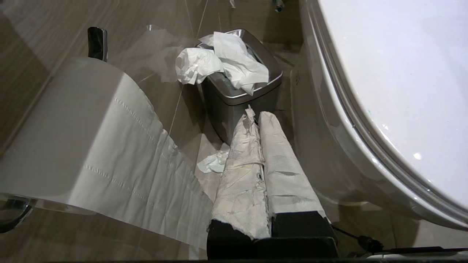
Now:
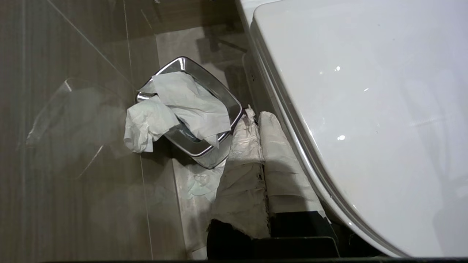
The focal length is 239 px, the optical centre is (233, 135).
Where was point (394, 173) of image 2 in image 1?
[428, 110]
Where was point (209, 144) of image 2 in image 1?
[244, 91]
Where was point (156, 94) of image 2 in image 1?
[212, 48]
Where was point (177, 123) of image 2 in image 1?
[222, 71]
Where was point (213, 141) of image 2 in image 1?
[249, 89]
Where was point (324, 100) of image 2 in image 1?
[364, 42]
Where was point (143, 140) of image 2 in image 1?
[190, 72]
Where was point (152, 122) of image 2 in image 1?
[201, 65]
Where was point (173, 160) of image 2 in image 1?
[202, 135]
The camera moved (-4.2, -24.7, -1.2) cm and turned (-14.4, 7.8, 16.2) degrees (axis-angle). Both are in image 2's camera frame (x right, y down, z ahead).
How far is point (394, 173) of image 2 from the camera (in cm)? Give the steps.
Same point in image 1: (428, 110)
Lens distortion: small
Without the rotation = (428, 110) rotated by (14.4, -7.8, -16.2) degrees = (370, 2)
Shift in y = 2 - 173 = -171 px
Pixels from centre = 2 - 135 = -133 px
Depth = (focal length · move down - pixels from centre · move ahead) / shift = (239 · (-24.7) - (-133) · (-1.2)) / (-171) = (-5903.3 - 159.6) / (-171) = -6062.9 / (-171) = 35.5 cm
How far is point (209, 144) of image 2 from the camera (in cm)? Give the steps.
Same point in image 1: (244, 91)
Lens distortion: small
Without the rotation = (244, 91) rotated by (14.4, -7.8, -16.2) degrees = (188, 28)
Shift in y = 28 - 144 = -116 px
Pixels from centre = 28 - 135 = -107 px
Depth = (focal length · move down - pixels from centre · move ahead) / shift = (239 · (-24.7) - (-107) · (-1.2)) / (-116) = (-5903.3 - 128.4) / (-116) = -6031.7 / (-116) = 52.0 cm
